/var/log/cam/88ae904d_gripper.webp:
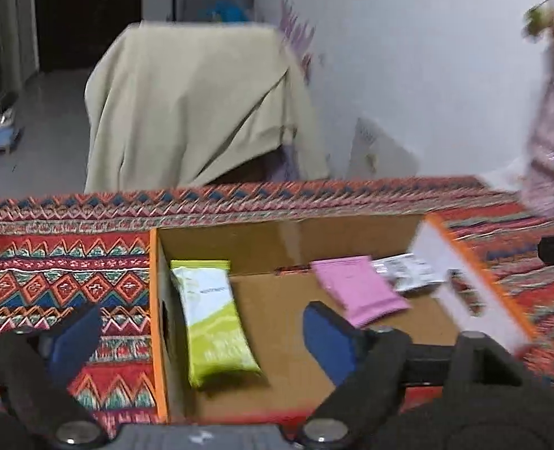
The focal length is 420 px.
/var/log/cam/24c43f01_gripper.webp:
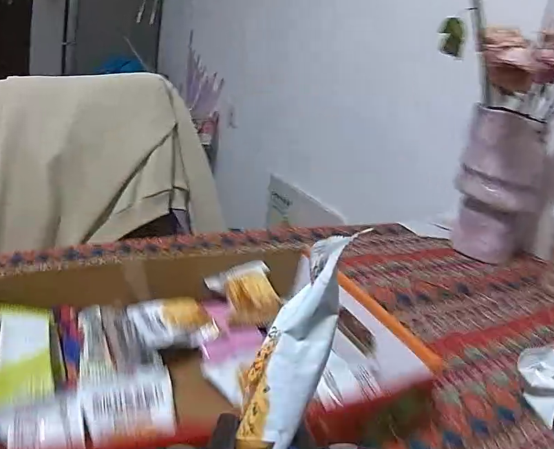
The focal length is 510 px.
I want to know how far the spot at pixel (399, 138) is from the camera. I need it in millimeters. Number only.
1120
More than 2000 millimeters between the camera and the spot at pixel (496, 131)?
no
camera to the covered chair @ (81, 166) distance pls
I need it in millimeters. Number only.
1069
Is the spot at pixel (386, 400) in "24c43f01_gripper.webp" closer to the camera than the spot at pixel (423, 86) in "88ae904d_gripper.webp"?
yes
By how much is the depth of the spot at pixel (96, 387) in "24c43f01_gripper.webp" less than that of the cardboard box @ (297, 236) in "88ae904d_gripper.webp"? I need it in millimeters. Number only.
149
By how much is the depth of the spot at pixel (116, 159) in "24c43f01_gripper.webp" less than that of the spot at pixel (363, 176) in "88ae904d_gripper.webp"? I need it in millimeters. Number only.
431
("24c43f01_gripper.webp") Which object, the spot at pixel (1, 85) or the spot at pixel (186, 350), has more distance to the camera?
spot at pixel (1, 85)
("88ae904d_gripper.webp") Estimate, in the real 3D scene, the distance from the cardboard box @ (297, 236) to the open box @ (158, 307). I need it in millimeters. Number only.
185
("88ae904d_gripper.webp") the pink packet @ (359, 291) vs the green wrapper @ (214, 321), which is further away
pink packet
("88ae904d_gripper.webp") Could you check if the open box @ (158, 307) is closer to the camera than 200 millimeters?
no
